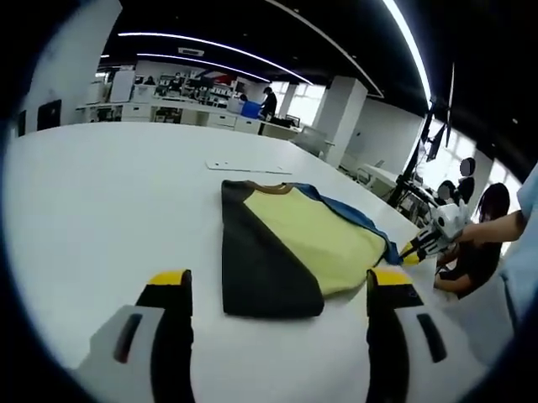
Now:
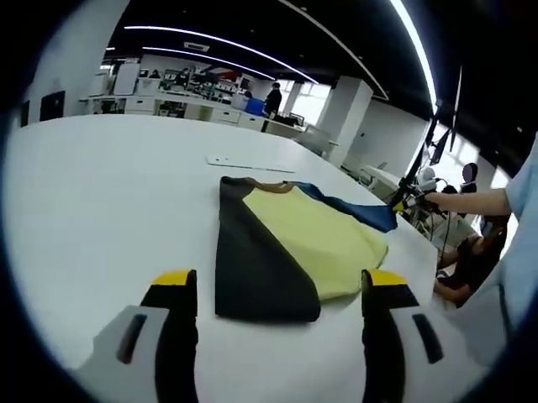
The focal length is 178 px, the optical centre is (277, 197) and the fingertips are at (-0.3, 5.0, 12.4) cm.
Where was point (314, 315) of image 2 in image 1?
[318, 310]
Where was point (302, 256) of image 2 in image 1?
[304, 254]
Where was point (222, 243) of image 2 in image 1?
[226, 245]
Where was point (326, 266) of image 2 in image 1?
[328, 264]
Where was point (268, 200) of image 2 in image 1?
[268, 201]
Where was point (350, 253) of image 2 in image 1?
[350, 250]
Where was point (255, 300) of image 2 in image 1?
[261, 297]
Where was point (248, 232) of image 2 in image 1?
[251, 234]
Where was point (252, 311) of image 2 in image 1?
[258, 308]
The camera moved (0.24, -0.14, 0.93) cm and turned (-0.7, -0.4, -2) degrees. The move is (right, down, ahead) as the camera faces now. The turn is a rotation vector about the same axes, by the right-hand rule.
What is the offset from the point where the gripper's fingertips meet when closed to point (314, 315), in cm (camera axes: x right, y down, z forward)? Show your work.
Match in image 1: (318, 310)
Lens distortion: too large to triangulate
Depth: about 15.2 cm
Right of the camera: about 3.9 cm
Down from the camera: about 12.3 cm
Offset = (right, down, depth) - fingertips = (3.9, 12.3, 15.2) - (-0.3, 5.0, 12.4) = (4.2, 7.3, 2.8) cm
Between the fingers? no
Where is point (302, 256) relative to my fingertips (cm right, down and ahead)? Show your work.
Match in image 1: (304, 254)
Lens distortion: small
Without the rotation = (304, 254) rotated by (0.7, 0.4, 2) degrees = (303, 253)
Parallax in y = 253 - 256 = -3 px, too small to triangulate
Depth: about 23.7 cm
Right of the camera: about 3.4 cm
Down from the camera: about 8.3 cm
Offset = (right, down, depth) - fingertips = (3.4, 8.3, 23.7) - (-0.3, 5.0, 12.4) = (3.7, 3.3, 11.3) cm
Between the fingers? no
